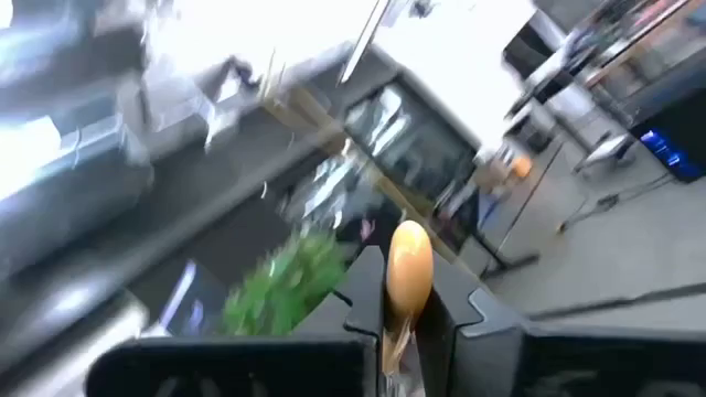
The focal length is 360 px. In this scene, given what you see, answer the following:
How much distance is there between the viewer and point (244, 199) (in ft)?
10.834

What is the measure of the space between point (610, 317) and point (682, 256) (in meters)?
0.441

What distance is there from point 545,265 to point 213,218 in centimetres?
274.8

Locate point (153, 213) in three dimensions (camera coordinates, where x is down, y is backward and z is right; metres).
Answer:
(0.132, -3.031, -1.763)

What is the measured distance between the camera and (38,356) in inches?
99.52

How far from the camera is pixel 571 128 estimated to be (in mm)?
2965

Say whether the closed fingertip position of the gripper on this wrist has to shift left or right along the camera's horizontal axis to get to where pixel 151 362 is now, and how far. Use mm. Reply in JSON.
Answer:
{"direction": "left", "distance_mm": 31}

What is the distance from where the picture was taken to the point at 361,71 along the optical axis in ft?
13.300

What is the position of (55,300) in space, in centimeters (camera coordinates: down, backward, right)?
(76.1, -261.8, -225.9)

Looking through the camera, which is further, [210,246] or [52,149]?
[210,246]

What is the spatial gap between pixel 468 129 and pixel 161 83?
9.005 feet

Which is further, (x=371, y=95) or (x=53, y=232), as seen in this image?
(x=371, y=95)

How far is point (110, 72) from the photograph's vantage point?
6.833ft

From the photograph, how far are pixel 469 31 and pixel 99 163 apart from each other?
10.358ft

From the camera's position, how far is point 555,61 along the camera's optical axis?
2.513 meters

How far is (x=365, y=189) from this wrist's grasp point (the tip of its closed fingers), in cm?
360.2

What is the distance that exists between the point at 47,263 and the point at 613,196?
4258mm

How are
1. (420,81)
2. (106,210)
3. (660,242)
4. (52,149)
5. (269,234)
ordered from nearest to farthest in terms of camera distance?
(660,242), (52,149), (106,210), (269,234), (420,81)

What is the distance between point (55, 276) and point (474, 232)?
337.2 cm

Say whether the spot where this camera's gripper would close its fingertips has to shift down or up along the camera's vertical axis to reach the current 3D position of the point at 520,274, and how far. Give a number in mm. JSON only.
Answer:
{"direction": "down", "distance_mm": 597}

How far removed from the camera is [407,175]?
12.600 ft

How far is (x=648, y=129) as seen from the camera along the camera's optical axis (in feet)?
6.620

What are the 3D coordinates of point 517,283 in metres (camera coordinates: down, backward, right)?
(0.674, -2.786, 1.236)

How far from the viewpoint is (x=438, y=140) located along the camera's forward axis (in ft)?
13.278

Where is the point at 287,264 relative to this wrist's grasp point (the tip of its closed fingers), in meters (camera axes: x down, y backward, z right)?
(0.062, -0.325, -0.099)

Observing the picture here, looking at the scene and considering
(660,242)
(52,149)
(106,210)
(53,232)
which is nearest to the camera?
(660,242)

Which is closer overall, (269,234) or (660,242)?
(660,242)
